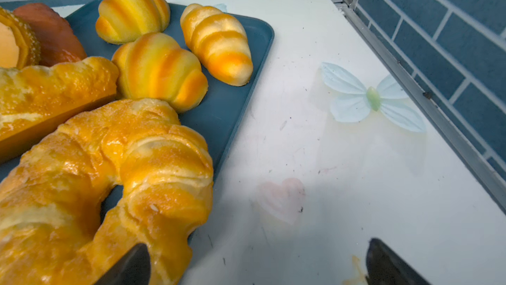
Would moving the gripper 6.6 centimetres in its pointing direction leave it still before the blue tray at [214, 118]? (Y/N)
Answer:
Y
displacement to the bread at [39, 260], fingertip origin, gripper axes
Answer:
Left 10 centimetres, down 2 centimetres, forward 1 centimetre
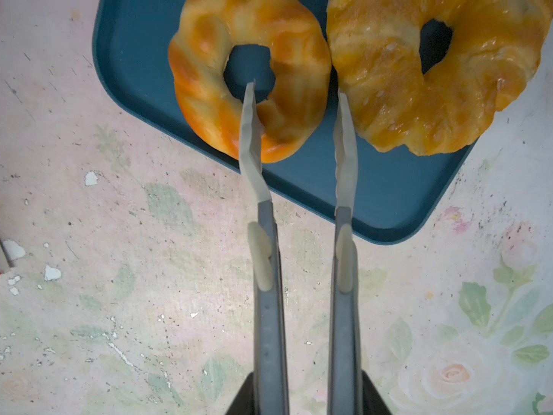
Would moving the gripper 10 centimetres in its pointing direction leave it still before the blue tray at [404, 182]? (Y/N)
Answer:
Y
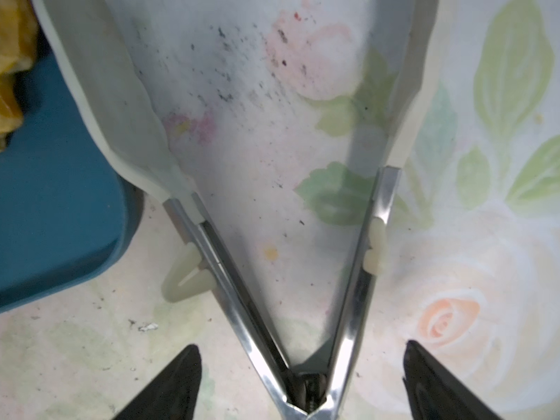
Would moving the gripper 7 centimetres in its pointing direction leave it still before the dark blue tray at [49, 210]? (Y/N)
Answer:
N
